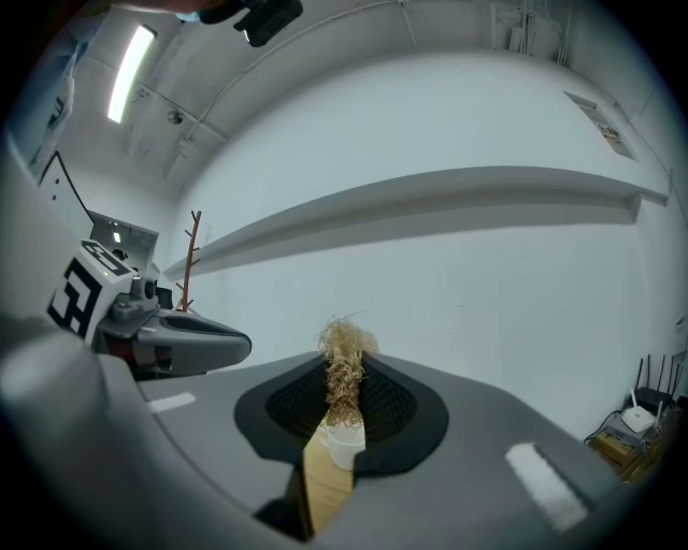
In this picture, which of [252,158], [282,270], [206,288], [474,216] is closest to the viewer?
[474,216]

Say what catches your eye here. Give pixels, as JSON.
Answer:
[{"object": "cup", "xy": [342, 440]}]

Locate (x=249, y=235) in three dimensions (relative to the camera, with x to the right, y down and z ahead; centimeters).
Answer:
(-56.2, -21.5, 86.0)

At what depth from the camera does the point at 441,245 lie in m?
0.525

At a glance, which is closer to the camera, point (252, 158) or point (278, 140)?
point (278, 140)

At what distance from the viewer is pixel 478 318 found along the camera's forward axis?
43.4 centimetres

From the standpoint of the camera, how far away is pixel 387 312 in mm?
564

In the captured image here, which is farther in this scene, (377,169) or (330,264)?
(330,264)

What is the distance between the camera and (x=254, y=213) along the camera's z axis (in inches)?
28.94

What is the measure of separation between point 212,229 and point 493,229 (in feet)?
5.148

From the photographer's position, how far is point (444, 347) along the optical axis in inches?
18.26

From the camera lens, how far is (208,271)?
3.862ft

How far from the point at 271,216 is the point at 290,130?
626mm

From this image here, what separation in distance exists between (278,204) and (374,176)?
16.90 inches

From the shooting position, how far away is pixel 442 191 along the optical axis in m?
0.509

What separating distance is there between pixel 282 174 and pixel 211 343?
32.98 inches

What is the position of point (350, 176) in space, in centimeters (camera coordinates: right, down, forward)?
(1.9, -34.4, 53.4)

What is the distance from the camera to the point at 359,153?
0.541 meters
